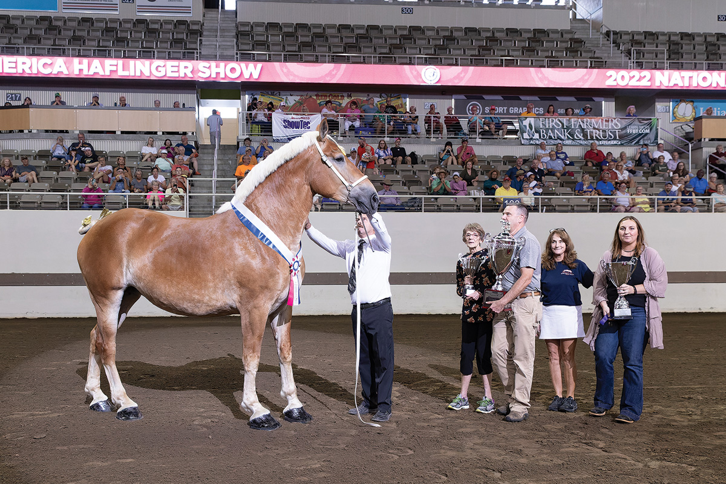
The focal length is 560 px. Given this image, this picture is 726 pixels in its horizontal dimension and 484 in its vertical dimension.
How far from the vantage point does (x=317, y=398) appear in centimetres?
605

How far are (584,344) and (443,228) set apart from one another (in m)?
4.49

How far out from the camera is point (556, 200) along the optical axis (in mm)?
13648

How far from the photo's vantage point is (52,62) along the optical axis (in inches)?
758

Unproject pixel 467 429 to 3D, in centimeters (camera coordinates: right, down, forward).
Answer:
(94, 169, 507)

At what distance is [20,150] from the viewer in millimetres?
17297

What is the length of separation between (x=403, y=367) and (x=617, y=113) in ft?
65.3

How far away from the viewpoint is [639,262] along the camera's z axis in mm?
5355

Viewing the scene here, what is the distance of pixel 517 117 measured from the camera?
61.5 feet

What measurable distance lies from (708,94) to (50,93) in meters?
25.5

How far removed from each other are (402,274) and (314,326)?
105 inches

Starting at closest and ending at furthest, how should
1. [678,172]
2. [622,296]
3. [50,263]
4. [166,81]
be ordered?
1. [622,296]
2. [50,263]
3. [678,172]
4. [166,81]

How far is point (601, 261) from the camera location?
5.55m

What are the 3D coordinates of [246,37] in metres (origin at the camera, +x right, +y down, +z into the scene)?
(-4.90, -8.62, 23.66)

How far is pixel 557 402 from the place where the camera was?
5703mm

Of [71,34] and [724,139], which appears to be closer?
[724,139]

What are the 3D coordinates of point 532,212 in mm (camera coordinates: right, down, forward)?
(3969, -689, 13195)

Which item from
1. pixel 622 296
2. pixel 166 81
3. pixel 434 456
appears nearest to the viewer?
pixel 434 456

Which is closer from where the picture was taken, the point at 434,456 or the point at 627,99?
the point at 434,456

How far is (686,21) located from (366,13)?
585 inches

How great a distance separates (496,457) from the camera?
14.4 ft

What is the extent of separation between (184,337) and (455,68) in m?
15.2

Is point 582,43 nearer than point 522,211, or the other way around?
point 522,211
